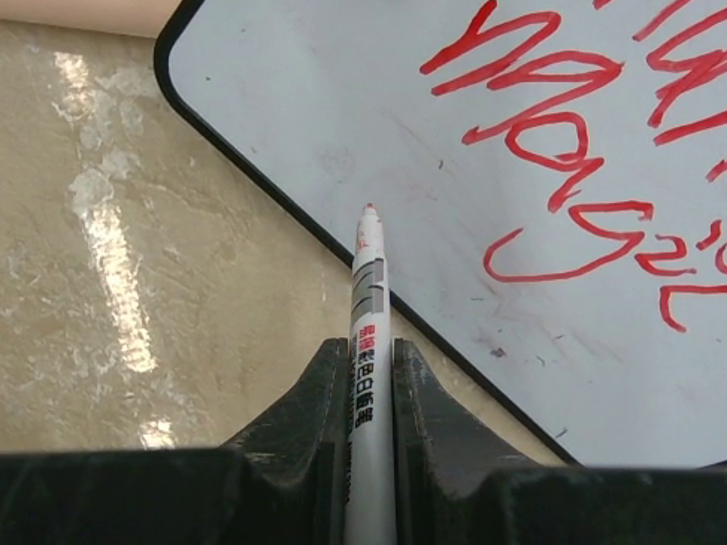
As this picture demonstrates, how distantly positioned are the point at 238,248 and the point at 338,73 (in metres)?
0.10

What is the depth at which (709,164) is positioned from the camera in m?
0.20

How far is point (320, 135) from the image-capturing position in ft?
0.71

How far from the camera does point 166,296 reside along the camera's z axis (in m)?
0.26

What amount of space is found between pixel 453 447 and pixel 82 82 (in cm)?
24.3

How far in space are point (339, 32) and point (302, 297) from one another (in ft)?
0.40

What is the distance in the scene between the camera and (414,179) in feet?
0.73

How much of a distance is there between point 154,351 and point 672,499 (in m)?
0.26

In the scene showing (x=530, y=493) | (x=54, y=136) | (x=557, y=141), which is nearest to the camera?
(x=530, y=493)

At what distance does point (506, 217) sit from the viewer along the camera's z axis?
8.77 inches

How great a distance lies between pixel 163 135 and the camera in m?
0.26

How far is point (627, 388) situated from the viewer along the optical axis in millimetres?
256

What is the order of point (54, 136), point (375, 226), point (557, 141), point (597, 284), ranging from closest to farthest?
1. point (375, 226)
2. point (557, 141)
3. point (597, 284)
4. point (54, 136)

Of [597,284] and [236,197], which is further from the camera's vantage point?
[236,197]

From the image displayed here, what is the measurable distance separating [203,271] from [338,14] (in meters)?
0.13

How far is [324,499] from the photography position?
74 millimetres

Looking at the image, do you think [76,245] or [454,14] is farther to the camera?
[76,245]

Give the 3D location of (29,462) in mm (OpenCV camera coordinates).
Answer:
(-20, 11, 34)

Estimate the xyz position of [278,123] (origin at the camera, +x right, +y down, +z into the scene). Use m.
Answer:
(-0.031, -0.055, 0.217)

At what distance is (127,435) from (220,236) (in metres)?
0.10

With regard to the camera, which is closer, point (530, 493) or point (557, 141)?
point (530, 493)

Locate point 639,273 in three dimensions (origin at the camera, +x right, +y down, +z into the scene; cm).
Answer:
(10.7, 0.1, 22.4)

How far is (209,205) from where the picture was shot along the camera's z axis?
0.866 feet
